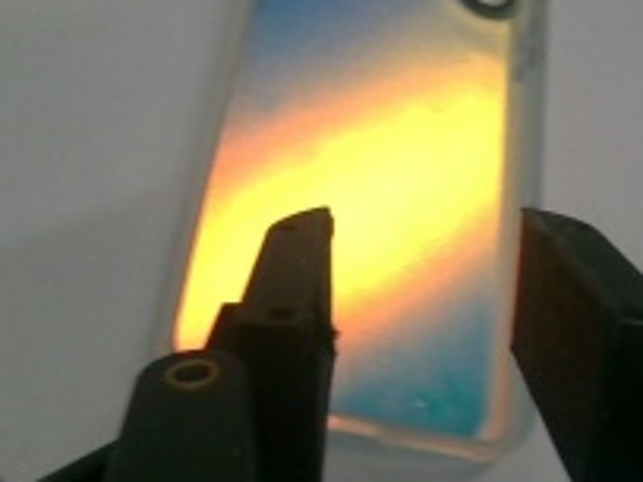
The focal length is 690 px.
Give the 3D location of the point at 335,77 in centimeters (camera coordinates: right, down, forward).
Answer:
(0.3, -3.7, 15.8)

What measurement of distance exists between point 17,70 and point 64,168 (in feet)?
0.074

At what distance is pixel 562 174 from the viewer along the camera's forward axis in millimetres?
166

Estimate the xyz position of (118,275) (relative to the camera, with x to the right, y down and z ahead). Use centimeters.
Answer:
(-3.8, 0.7, 12.9)

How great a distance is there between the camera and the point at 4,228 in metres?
0.127

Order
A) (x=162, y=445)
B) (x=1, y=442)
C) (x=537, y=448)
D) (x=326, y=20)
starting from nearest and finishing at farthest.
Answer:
(x=162, y=445)
(x=1, y=442)
(x=537, y=448)
(x=326, y=20)

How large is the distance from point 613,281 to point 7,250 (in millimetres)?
102

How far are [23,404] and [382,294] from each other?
7.0 cm

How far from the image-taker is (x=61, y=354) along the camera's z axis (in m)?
0.122

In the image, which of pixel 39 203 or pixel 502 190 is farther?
pixel 502 190

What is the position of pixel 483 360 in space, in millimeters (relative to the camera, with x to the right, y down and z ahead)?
(35, 25, 143)

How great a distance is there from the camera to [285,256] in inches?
3.57

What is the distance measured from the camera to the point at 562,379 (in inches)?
3.41

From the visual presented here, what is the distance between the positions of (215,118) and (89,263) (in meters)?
0.040

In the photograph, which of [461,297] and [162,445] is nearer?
[162,445]

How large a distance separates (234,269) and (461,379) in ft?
0.170

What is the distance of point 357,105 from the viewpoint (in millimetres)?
157

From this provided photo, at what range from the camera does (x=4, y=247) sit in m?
0.125

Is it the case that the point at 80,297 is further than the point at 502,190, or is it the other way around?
the point at 502,190

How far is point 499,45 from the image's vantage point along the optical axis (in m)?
0.175

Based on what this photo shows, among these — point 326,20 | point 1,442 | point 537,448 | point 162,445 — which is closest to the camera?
point 162,445

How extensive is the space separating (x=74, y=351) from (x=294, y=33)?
85mm

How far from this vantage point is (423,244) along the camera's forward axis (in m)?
0.149
